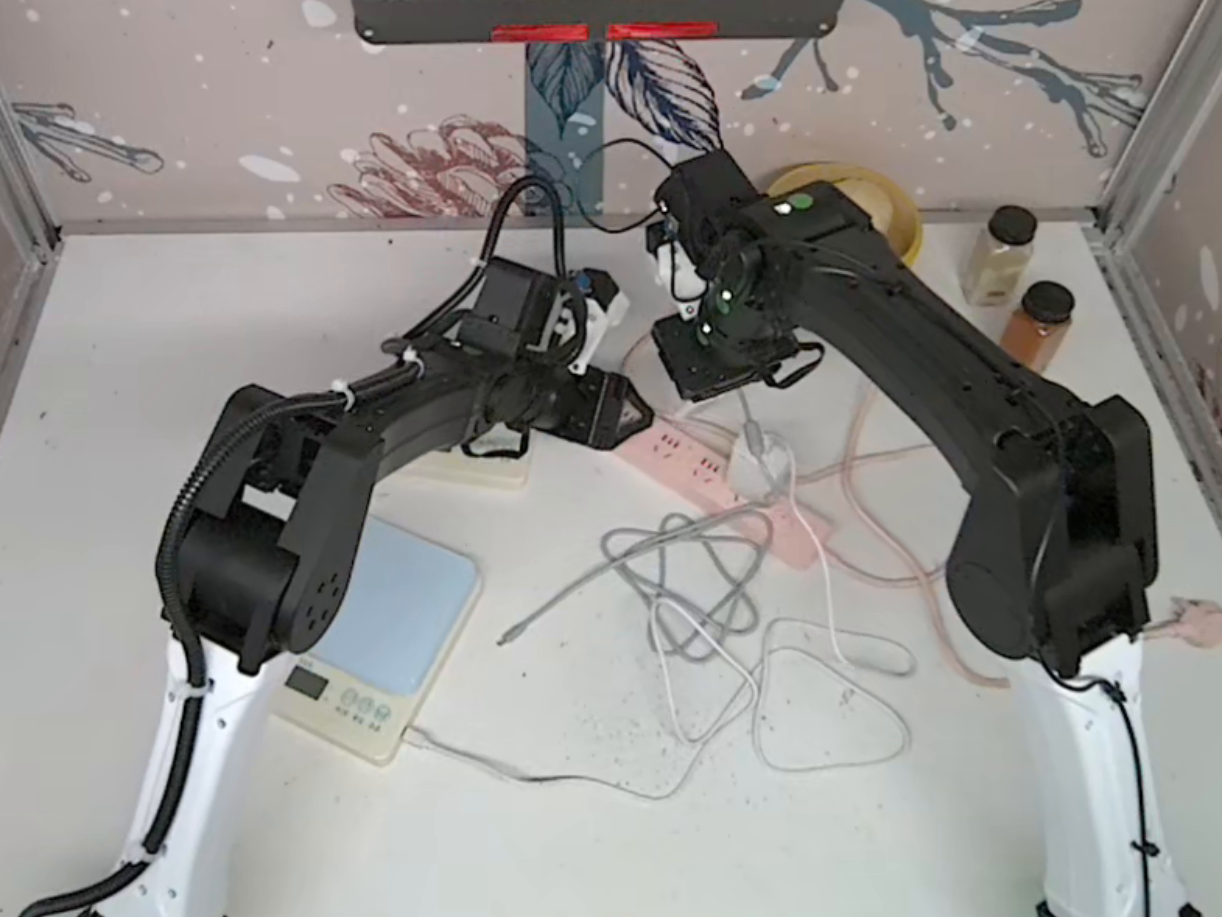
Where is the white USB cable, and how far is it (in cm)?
(682, 790), 85.3 cm
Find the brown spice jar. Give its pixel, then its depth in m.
(1035, 332), 1.035 m
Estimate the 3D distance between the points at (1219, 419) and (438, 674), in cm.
80.4
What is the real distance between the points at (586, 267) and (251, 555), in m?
0.46
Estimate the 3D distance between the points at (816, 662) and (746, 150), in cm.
56.2
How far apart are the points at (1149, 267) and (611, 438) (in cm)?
70.5
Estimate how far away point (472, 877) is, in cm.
82.5
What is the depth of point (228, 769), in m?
0.63
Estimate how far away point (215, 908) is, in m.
0.67
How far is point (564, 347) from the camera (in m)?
0.94
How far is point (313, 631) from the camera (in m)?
0.63
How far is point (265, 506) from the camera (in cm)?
65.2
